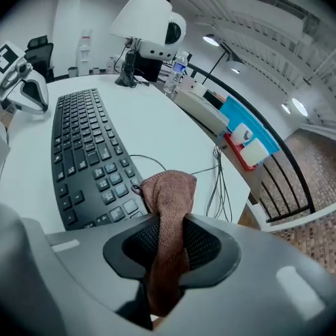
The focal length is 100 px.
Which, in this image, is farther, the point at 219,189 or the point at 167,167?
the point at 219,189

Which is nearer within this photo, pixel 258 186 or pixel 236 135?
pixel 258 186

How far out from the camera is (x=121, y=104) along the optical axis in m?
0.25

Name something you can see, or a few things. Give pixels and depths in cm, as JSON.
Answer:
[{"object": "end keys", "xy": [115, 206], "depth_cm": 11.6}, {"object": "brown cloth", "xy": [170, 197], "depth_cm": 10.9}]

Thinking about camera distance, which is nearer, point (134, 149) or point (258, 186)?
point (134, 149)

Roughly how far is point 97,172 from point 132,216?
0.260 feet

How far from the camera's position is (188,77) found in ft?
1.58

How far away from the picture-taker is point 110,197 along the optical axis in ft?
0.39

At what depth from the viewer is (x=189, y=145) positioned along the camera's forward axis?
0.856 feet

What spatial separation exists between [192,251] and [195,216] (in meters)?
0.04

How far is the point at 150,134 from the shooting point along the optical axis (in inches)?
8.98

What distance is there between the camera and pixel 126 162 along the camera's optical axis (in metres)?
0.15

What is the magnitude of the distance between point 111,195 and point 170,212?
0.08m

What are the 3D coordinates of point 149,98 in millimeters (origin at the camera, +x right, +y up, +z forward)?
(-73, 263, 329)

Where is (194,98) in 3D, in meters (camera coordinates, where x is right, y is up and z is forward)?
(0.108, 0.289, 0.350)

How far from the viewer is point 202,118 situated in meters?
0.36

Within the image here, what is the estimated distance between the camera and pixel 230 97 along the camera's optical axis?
1.428ft
